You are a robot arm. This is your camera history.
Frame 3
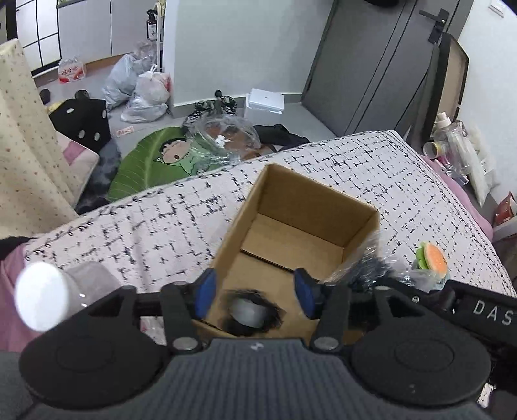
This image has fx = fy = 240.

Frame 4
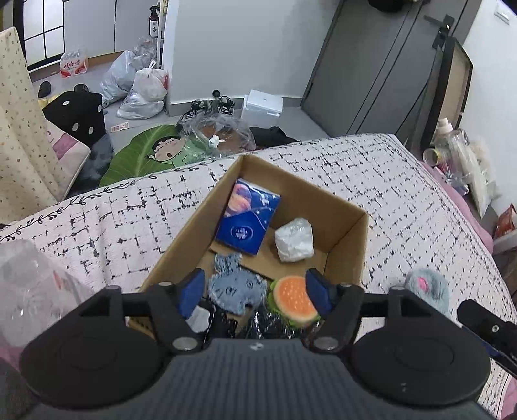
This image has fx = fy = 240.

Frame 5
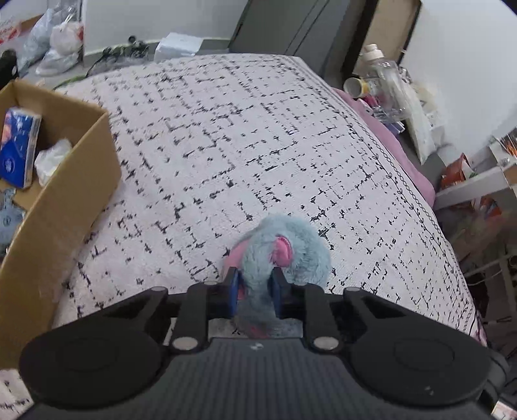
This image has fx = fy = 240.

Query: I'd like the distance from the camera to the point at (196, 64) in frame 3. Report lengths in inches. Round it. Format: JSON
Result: {"answer_in": 41}
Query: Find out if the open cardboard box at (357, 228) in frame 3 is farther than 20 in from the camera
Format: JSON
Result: {"answer": false}
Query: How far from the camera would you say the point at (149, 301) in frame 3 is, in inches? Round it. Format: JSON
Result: {"answer_in": 3}
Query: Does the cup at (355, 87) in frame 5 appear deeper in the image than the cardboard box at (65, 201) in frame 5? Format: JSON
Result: {"answer": true}
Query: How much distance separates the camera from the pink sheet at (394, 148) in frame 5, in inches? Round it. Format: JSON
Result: {"answer_in": 19}
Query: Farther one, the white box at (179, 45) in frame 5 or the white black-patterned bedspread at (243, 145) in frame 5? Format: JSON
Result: {"answer": "white box"}
